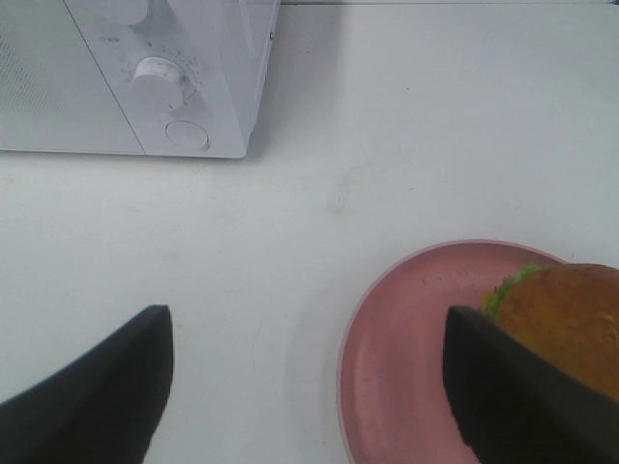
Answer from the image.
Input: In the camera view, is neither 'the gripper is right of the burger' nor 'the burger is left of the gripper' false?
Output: no
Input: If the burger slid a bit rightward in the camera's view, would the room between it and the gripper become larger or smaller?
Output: larger
